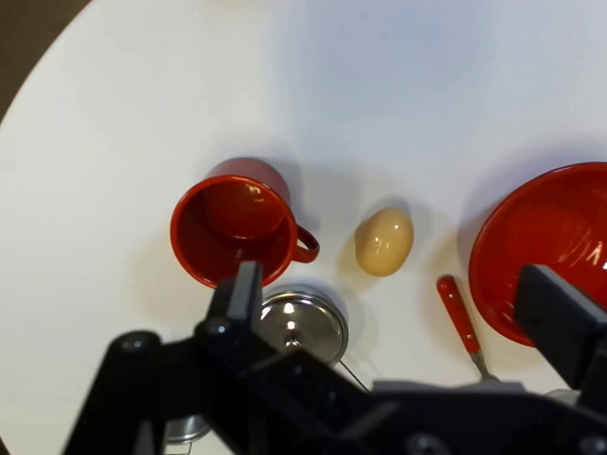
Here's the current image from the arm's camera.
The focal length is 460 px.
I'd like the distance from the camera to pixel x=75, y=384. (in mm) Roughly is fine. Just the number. 490
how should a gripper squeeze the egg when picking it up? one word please gently
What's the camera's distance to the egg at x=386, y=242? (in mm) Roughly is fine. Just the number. 382
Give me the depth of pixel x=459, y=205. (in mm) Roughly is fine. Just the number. 410
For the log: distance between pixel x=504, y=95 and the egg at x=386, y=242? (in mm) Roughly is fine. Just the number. 152
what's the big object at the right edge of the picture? a red bowl
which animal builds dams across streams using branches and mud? a beaver
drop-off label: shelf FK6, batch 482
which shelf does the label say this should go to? it should go to shelf FK6.
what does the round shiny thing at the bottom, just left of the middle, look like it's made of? it looks like it's made of shiny metal.
